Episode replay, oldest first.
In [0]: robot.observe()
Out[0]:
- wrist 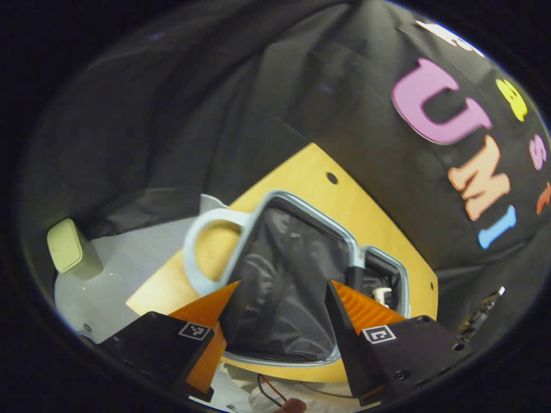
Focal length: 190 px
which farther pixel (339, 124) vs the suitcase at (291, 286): Pixel (339, 124)
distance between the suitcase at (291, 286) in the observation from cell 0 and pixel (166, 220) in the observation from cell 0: 793 mm
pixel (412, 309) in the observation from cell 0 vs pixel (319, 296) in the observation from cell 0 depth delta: 162 mm
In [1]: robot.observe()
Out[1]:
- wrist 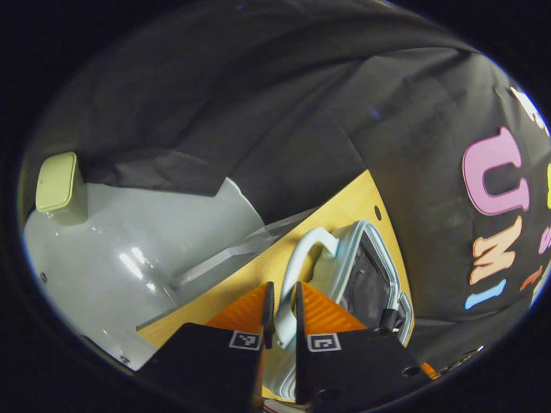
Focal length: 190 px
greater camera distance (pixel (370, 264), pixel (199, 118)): Pixel (199, 118)
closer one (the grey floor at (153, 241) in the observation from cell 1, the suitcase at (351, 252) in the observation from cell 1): The suitcase
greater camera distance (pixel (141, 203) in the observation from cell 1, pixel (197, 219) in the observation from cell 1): Pixel (197, 219) in the observation from cell 1
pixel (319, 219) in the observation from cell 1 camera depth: 273 mm
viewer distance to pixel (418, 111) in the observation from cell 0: 354 mm
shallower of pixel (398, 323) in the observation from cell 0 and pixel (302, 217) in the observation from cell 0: Pixel (398, 323) in the observation from cell 0
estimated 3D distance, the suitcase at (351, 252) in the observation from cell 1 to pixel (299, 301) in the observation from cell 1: 111 mm
